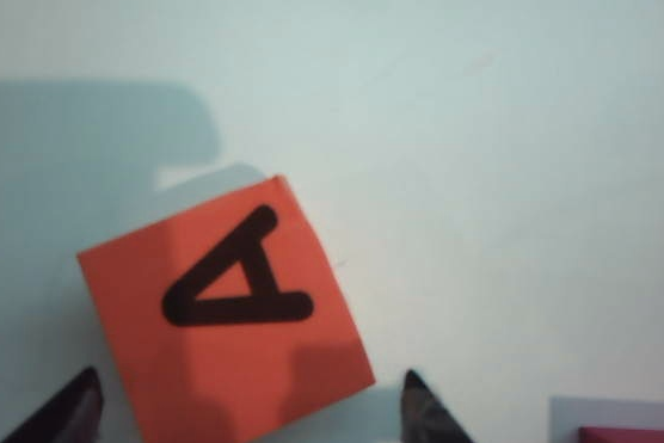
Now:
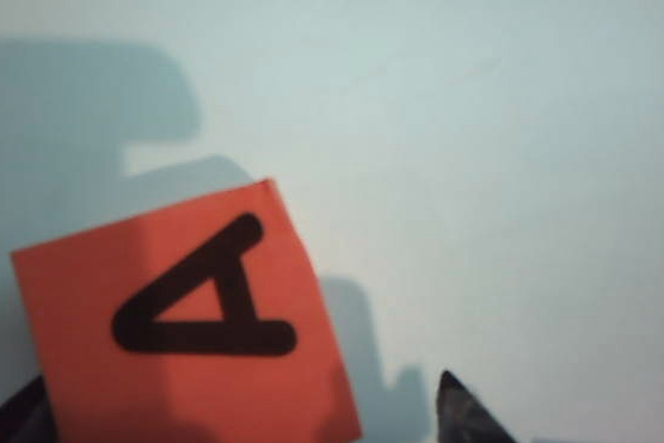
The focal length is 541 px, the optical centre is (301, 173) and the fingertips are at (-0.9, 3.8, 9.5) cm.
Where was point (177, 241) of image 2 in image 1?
[207, 233]
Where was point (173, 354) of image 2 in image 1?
[213, 325]
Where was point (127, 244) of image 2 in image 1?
[167, 239]
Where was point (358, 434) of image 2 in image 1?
[371, 379]
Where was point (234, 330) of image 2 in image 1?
[261, 302]
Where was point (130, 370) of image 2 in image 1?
[179, 340]
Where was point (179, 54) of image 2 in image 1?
[202, 81]
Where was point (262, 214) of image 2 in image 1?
[275, 205]
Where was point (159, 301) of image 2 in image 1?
[198, 283]
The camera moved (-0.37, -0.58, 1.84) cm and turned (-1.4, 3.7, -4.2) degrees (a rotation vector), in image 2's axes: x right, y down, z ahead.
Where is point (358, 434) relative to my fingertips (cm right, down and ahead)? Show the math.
Same point in image 1: (371, 379)
Lens distortion: small
Corrected for the turn = (371, 379) rotated by (1.4, -3.7, 4.2) degrees = (321, 366)
Parallax in y = 366 - 434 = -68 px
Pixels from centre = 366 - 173 = 193 px
Depth = (focal length * move down - pixels from centre * move ahead) / parallax = (541 * (-0.58) - 193 * 1.84) / (-68) = (-313.78 - 355.12) / (-68) = -668.9 / (-68) = 9.8 cm
Right of the camera = (x - centre x) * depth / focal length = (358 - 301) * 9.8 / 541 = 1.0 cm
Down from the camera = (y - centre y) * depth / focal length = (434 - 173) * 9.8 / 541 = 4.7 cm
Offset = (right, down, depth) - fingertips = (1.0, 4.7, 9.8) - (-0.9, 3.8, 9.5) = (1.9, 0.9, 0.3) cm
If I closed now, would that point be between the fingertips? yes
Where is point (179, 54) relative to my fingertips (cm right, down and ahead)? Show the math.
Same point in image 1: (202, 81)
Lens distortion: small
Corrected for the turn = (202, 81) rotated by (1.4, -3.7, 4.2) degrees = (173, 58)
Parallax in x = 173 - 179 = -6 px, too small to triangulate
Depth ~ 15.1 cm
Right of the camera = (x - centre x) * depth / focal length = (179 - 301) * 15.1 / 541 = -3.4 cm
Down from the camera = (y - centre y) * depth / focal length = (54 - 173) * 15.1 / 541 = -3.3 cm
Offset = (right, down, depth) - fingertips = (-3.4, -3.3, 15.1) - (-0.9, 3.8, 9.5) = (-2.5, -7.1, 5.6) cm
If I closed now, would that point be between the fingertips? no
